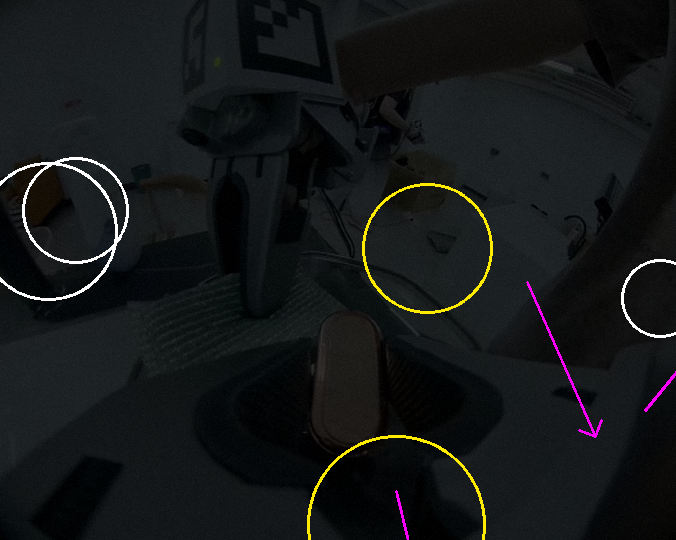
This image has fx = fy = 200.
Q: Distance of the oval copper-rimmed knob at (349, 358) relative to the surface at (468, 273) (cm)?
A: 137.8cm
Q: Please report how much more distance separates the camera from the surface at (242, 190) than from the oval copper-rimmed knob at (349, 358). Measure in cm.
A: 3.2cm more distance.
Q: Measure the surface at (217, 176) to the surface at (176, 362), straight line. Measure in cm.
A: roughly 13.4cm
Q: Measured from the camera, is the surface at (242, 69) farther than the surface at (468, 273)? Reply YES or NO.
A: NO
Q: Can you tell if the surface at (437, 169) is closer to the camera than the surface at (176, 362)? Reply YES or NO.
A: NO
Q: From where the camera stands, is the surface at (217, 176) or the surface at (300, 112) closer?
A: The surface at (300, 112), by the look of it.
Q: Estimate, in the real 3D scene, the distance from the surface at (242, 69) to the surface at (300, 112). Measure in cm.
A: The distance is about 3.9cm.
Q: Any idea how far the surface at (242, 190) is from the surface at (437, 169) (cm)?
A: The distance is about 277.4cm.
